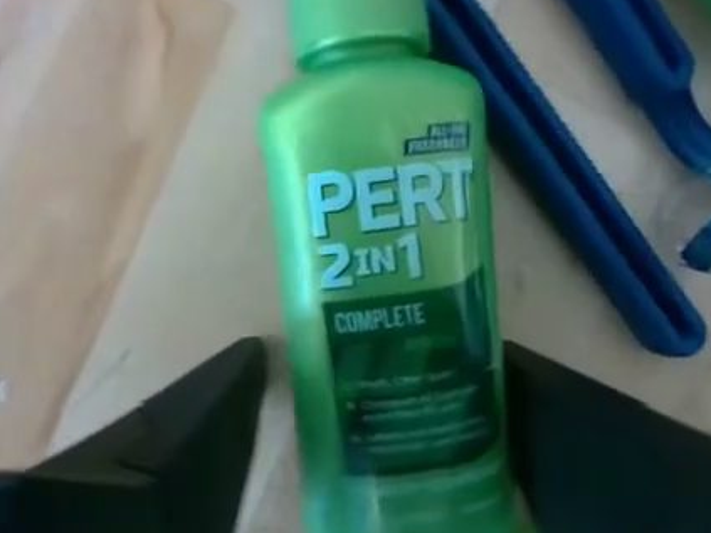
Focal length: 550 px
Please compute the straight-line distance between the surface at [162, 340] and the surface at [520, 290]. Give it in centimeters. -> 7.2 cm
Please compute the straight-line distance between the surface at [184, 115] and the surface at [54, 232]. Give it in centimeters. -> 3.4 cm
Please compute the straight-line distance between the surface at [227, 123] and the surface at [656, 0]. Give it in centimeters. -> 8.3 cm
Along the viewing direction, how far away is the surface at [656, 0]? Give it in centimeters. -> 10.2 cm
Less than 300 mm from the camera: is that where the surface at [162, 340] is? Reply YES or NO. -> YES
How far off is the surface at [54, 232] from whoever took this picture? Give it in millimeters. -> 103 mm
